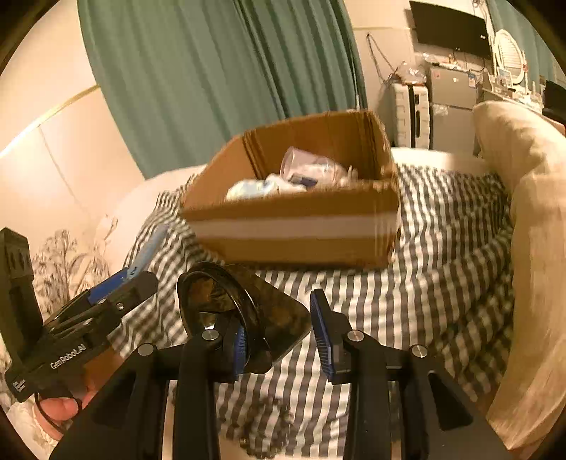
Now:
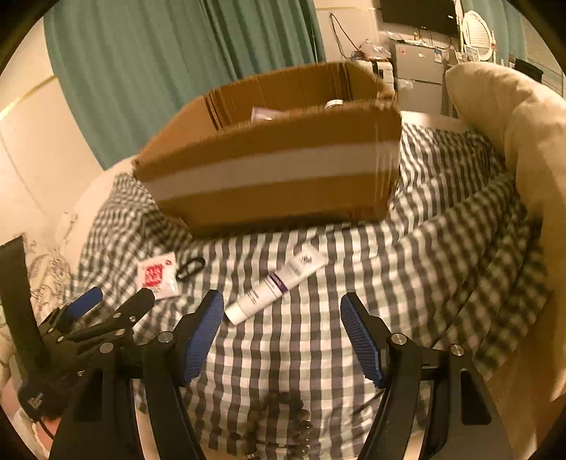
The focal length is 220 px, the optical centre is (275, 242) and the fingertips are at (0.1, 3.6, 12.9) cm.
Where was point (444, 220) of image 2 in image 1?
[437, 276]
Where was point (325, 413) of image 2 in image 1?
[305, 419]
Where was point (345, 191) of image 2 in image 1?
[349, 247]
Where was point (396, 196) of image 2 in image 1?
[401, 247]
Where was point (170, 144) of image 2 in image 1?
[209, 185]
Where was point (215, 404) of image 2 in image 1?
[225, 399]
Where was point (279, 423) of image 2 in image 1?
[270, 420]
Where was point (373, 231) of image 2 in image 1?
[373, 279]
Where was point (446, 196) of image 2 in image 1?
[449, 249]
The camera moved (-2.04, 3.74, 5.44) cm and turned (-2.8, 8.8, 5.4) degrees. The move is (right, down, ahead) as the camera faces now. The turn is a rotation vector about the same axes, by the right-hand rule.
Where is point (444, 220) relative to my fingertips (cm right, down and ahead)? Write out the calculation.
In image 1: (437, 276)
Lens distortion: large, but it has little effect on this depth
With the camera's turn undone = (437, 276) rotated by (2.8, -8.8, -5.4) degrees = (391, 250)
Parallax in x = 391 − 444 = -53 px
Pixels from centre = 391 − 275 = 116 px
Depth = (focal length × move right − pixels from centre × move ahead) / parallax = (220 × (-2.04) − 116 × 5.44) / (-53) = (-448.8 − 631.04) / (-53) = -1079.84 / (-53) = 20.4 cm
Right of the camera ≈ 20.0 cm
Down from the camera ≈ -2.6 cm
Offset = (right, down, depth) − fingertips = (20.0, -2.6, 20.4) − (0.1, 3.6, 12.9) = (19.9, -6.2, 7.5) cm
Between the fingers? no
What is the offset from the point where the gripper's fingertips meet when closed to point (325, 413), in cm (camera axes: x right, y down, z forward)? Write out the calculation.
In image 1: (305, 419)
Lens distortion: large, but it has little effect on this depth
With the camera's turn undone = (305, 419) rotated by (2.8, -8.8, -5.4) degrees = (286, 398)
Parallax in x = 286 − 325 = -39 px
Pixels from centre = 286 − 275 = 11 px
Depth = (focal length × move right − pixels from centre × move ahead) / parallax = (220 × (-2.04) − 11 × 5.44) / (-39) = (-448.8 − 59.84) / (-39) = -508.64 / (-39) = 13.0 cm
Right of the camera ≈ 3.9 cm
Down from the camera ≈ 13.4 cm
Offset = (right, down, depth) − fingertips = (3.9, 13.4, 13.0) − (0.1, 3.6, 12.9) = (3.8, 9.8, 0.1) cm
Between the fingers? no
